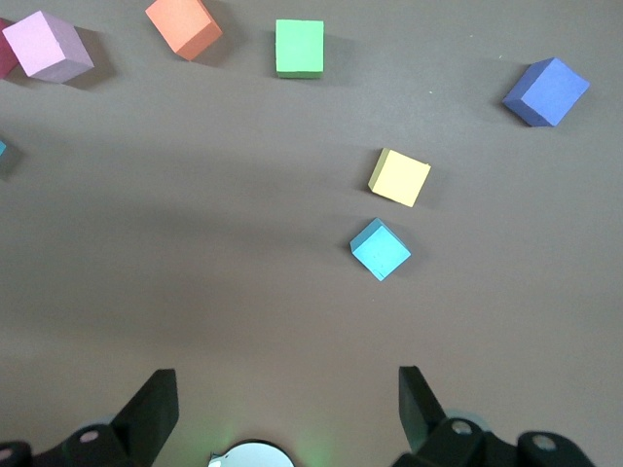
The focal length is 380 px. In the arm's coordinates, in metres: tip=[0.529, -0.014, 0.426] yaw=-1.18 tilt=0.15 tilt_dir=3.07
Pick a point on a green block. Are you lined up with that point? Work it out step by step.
Green block: at (299, 48)
Spot straight below the gripper: (323, 203)
Offset right in the picture ~ -0.027 m
Offset up in the picture ~ 0.208 m
Picture right, in the arm's axes = (cos(yaw), sin(yaw)) = (cos(-1.18), sin(-1.18)) = (0.381, -0.925)
Picture up, in the arm's axes = (-sin(yaw), cos(yaw)) = (0.925, 0.381)
Move = offset right * picture right + offset up * picture up = -0.027 * (0.381, -0.925) + 0.208 * (0.925, 0.381) = (0.182, 0.104) m
New position = tip + move = (0.529, -0.014) + (0.182, 0.104) = (0.711, 0.090) m
Distance to move = sqrt(0.182**2 + 0.104**2) = 0.210 m
Lined up (within 0.02 m)? 0.210 >= 0.02, so no
